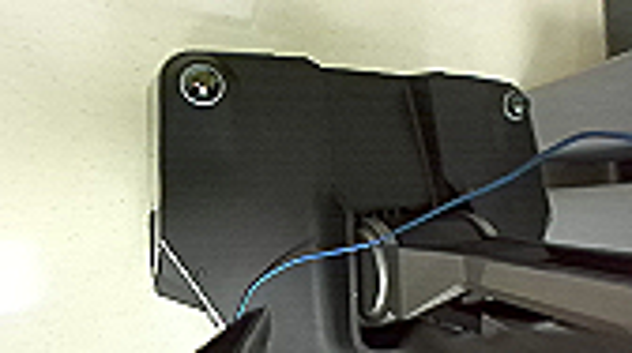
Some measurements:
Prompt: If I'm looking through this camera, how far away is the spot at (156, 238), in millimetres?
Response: Maybe 401 mm.

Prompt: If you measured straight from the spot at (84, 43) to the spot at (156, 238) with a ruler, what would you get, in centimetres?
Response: 48.4 cm or so.

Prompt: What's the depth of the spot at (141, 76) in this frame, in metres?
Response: Roughly 0.675 m.

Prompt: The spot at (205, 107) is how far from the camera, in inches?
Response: 17.1 in from the camera.

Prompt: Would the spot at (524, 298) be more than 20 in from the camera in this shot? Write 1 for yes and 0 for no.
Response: 0

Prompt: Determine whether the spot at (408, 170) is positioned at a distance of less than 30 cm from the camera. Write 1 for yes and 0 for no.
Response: 0

